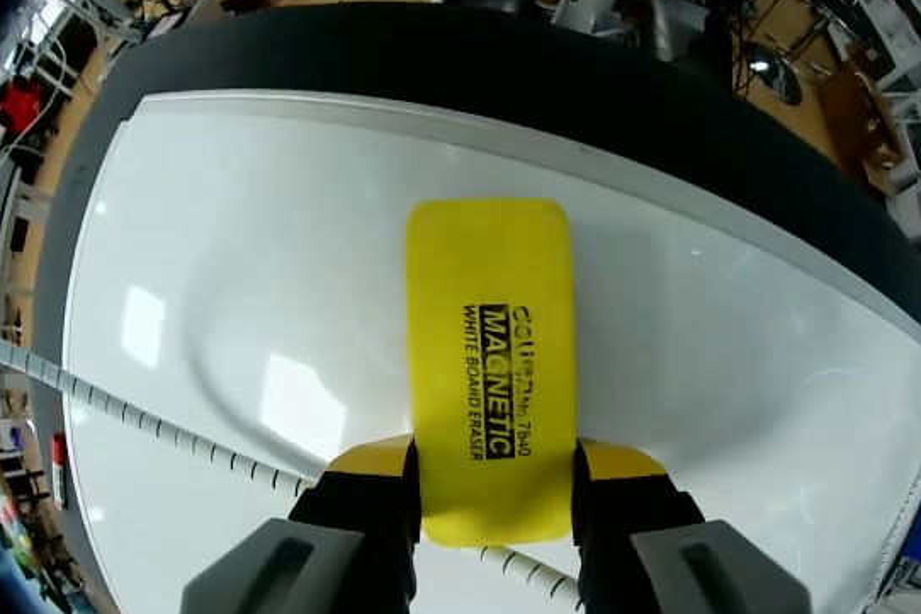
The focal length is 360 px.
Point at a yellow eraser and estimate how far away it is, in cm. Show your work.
Pixel: (490, 261)
Edge pixels: (411, 375), (572, 367)
Apparent size = √((572 − 411)² + (375 − 367)²) = 161 px
Actual size ≈ 4.3 cm
Distance = focal length × actual size / apparent size = 360 × 4.3 / 161 = 9.6 cm
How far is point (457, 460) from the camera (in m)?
0.088
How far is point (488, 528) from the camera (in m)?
0.086
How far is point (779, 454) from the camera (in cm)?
12.4
